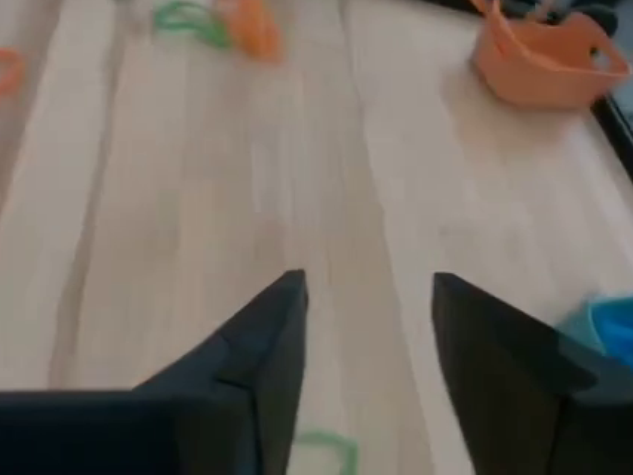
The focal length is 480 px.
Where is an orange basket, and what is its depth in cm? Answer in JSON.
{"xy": [534, 69], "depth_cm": 44.3}
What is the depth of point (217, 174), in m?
0.320
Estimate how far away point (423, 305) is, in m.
0.320
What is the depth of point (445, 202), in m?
0.381
